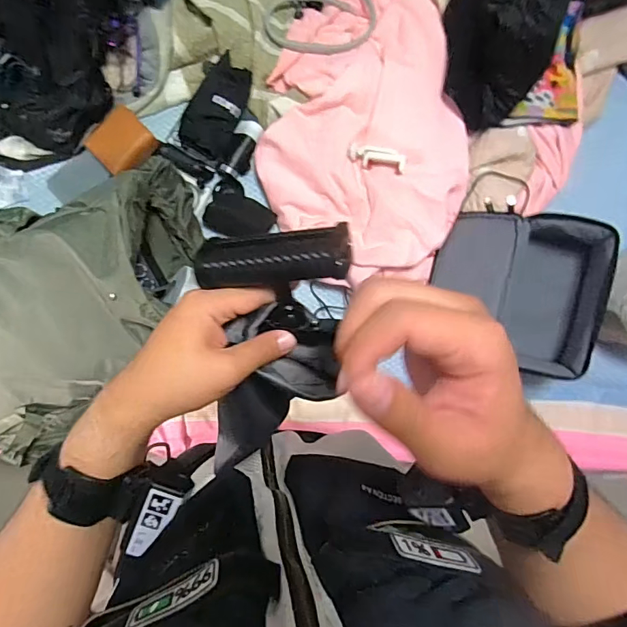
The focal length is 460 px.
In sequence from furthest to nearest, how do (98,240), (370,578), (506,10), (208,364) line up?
(506,10) → (98,240) → (208,364) → (370,578)

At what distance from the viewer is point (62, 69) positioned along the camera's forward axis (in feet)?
2.484

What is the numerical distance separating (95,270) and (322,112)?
0.487m

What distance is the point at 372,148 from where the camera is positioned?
2.661 ft

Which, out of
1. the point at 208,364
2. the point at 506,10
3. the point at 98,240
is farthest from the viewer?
the point at 506,10

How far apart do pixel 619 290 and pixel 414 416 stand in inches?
29.46

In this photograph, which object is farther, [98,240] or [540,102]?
[540,102]

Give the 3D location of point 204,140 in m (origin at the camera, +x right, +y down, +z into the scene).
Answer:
(-0.209, -0.333, 0.862)

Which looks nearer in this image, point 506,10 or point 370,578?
point 370,578

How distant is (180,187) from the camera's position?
741 mm

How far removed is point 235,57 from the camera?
841 mm

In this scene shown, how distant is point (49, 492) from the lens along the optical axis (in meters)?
0.301

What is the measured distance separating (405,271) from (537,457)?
2.052 ft

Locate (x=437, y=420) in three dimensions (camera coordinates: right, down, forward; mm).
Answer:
(51, 45, 194)

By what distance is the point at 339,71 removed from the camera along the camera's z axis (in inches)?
31.92

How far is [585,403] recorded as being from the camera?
2.939ft

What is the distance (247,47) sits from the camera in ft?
2.746

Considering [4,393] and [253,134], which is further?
[253,134]

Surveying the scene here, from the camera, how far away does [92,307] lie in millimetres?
607

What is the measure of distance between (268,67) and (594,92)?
2.126 ft

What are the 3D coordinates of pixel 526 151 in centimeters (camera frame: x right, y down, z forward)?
(38.6, -29.5, 84.5)

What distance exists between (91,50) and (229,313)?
672mm

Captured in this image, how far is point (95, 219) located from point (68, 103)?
25.2 cm
